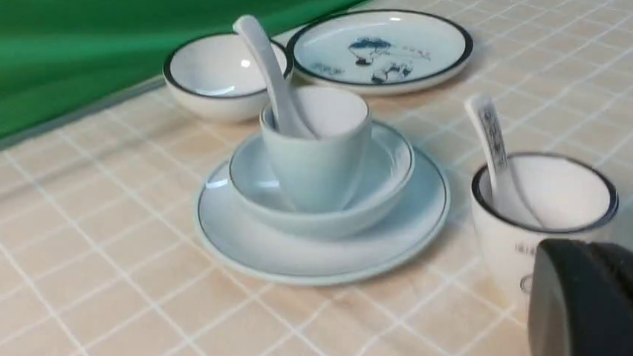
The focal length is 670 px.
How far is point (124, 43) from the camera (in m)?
0.66
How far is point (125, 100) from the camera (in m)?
0.65
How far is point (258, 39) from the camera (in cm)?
44.2
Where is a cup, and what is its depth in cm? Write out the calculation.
Location: (316, 163)
Endpoints: (265, 149), (367, 149)
Size in the image = 367 - 265 = 102 px
Actual size: about 6.6 cm
Depth = focal length * actual size / size in the image = 670 * 6.6 / 102 = 43.4 cm
